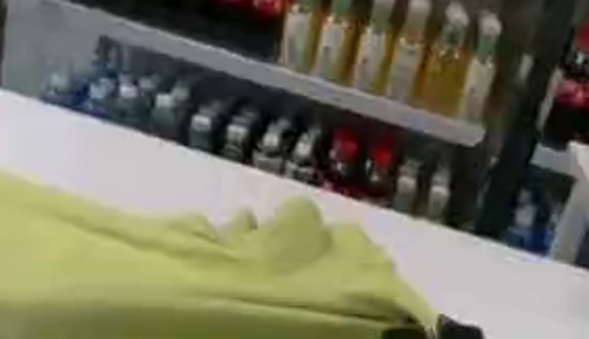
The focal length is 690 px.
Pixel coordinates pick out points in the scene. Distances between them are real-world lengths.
line length the spot at (x=184, y=65) to the spot at (x=240, y=157): 0.30 m
camera-to-spot at (x=498, y=238) distance: 1.28 m
viewer distance to the spot at (x=177, y=136): 1.48 m
sensor-to-spot at (x=506, y=304) distance: 0.52 m
more distant of the spot at (x=127, y=265) / the spot at (x=473, y=256): the spot at (x=473, y=256)
the spot at (x=184, y=65) depth (from camera): 1.62 m
the spot at (x=240, y=157) distance from viewpoint: 1.45 m
